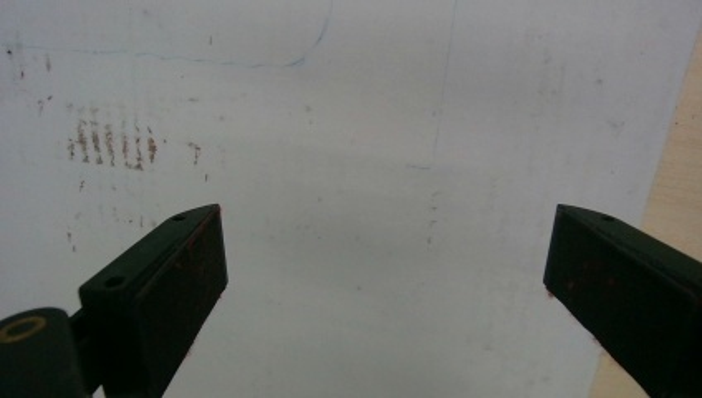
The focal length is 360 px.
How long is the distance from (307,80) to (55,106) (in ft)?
0.664

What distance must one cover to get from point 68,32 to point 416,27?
251mm

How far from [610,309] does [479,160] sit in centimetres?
16.9

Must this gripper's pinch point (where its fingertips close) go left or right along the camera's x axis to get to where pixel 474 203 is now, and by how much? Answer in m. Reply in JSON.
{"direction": "right", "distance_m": 0.074}

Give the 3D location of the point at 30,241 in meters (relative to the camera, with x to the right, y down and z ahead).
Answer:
(-0.274, 0.037, 0.307)

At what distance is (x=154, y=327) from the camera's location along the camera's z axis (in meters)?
0.064

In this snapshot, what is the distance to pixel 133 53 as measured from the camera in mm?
257

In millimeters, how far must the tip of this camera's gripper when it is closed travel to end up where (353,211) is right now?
142

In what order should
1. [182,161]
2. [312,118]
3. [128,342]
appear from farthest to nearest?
[182,161]
[312,118]
[128,342]

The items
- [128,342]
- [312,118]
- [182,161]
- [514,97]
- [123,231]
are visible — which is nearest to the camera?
[128,342]

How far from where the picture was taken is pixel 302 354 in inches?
11.28

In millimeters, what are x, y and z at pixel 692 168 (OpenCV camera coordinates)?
(218, -19, 227)

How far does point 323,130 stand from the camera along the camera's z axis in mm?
246

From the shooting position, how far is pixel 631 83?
21.1cm

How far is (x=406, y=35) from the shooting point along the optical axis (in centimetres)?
22.5

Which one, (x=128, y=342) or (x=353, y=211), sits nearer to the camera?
(x=128, y=342)

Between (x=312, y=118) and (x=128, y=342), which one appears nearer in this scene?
(x=128, y=342)

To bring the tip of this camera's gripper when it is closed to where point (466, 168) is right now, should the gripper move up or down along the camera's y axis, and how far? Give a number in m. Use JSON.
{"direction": "up", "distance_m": 0.026}

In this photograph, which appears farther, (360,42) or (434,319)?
(434,319)

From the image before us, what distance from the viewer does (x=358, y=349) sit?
0.909 ft

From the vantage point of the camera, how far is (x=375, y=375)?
27.9 cm

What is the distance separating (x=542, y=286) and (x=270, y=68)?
0.236 metres

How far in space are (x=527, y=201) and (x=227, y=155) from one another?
0.209 meters

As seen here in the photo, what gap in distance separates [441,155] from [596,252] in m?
0.165

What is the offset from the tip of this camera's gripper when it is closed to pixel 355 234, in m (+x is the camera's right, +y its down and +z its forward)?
(-0.006, 0.019, 0.146)

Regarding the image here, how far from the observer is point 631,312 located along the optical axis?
0.069 m

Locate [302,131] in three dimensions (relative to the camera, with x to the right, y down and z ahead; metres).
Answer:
(-0.033, -0.046, 0.249)
